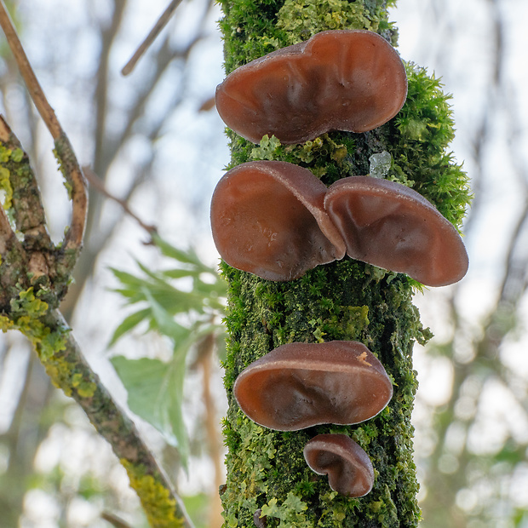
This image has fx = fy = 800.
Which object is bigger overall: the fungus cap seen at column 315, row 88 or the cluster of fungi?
cluster of fungi
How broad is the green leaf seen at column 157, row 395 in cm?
2.3
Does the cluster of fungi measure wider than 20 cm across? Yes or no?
No.
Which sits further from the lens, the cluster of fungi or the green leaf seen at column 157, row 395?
green leaf
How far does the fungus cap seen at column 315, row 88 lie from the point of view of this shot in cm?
21.5
